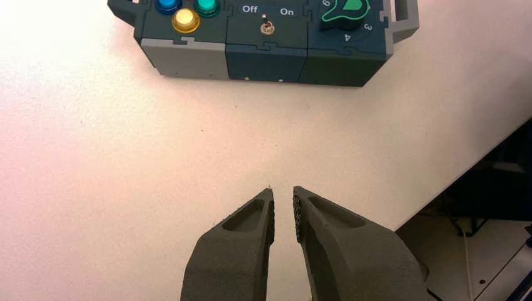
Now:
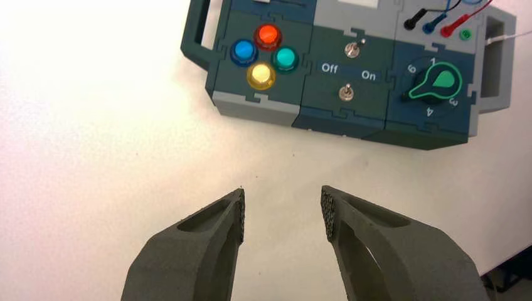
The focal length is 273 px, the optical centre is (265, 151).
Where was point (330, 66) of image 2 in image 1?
[250, 7]
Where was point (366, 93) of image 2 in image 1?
[286, 27]
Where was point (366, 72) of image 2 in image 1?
[284, 9]
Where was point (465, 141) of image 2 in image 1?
[385, 60]
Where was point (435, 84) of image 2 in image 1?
[344, 8]
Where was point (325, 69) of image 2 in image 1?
[245, 10]
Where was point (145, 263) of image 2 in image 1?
on the gripper
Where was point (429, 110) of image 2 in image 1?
[346, 35]
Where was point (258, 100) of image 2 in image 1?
[185, 42]
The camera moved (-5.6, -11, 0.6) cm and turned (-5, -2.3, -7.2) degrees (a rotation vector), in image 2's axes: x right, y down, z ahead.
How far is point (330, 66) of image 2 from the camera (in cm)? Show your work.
In image 1: (250, 7)
Lens distortion: small
Without the rotation = (250, 7) rotated by (5, 2.3, 7.2) degrees = (281, -25)
Disparity in y = -25 - 66 = -91 px
Pixels from centre = -25 - 151 = -176 px
Depth = (focal length * move down - pixels from centre * move ahead) / disparity = (273 * (-11) - (-176) * 0.6) / (-91) = (-3003 - (-105.6)) / (-91) = -2897.4 / (-91) = 31.8 cm
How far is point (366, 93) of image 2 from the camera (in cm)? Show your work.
In image 1: (286, 27)
Lens distortion: small
Without the rotation = (286, 27) rotated by (5, 2.3, 7.2) degrees = (316, 1)
Disparity in y = 1 - 93 = -92 px
Pixels from centre = 1 - 151 = -150 px
Depth = (focal length * move down - pixels from centre * move ahead) / disparity = (273 * (-11) - (-150) * 0.6) / (-92) = (-3003 - (-90)) / (-92) = -2913 / (-92) = 31.7 cm
